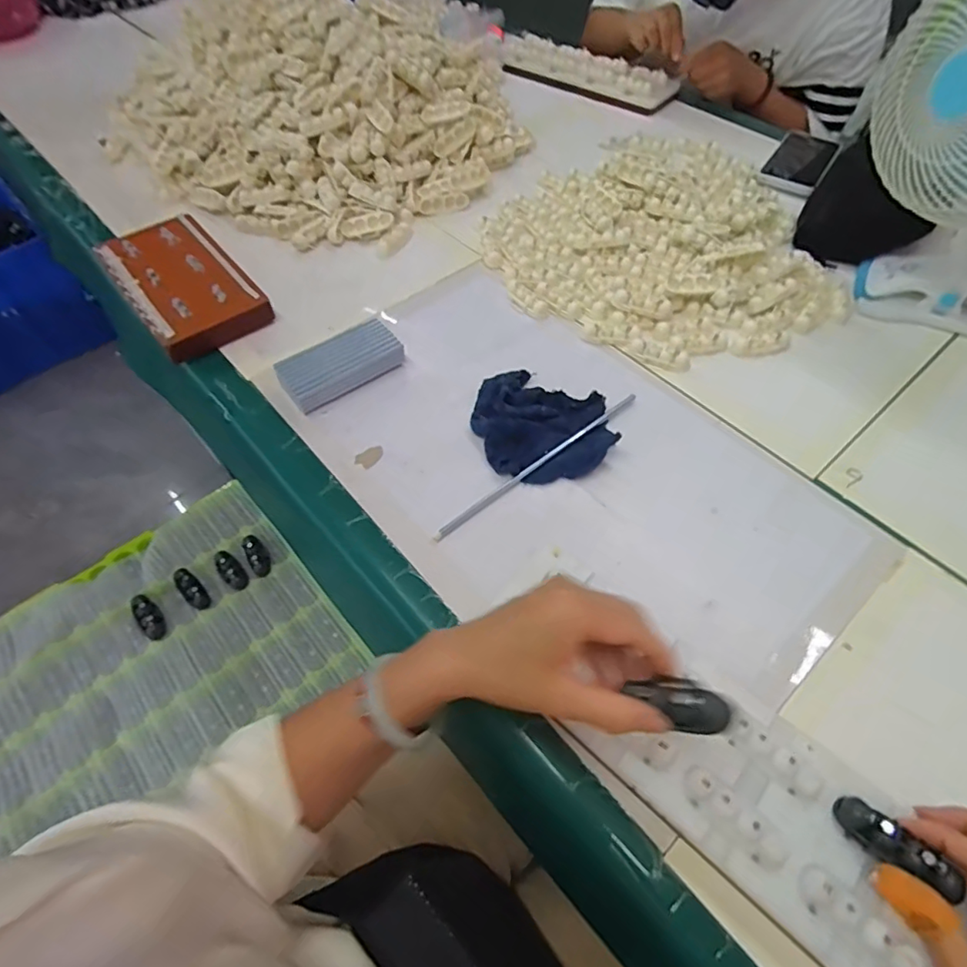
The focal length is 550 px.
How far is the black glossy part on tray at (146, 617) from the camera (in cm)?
67.5
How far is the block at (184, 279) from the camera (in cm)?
61.9
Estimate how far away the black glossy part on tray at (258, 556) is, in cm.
72.3
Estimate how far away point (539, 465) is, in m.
0.493
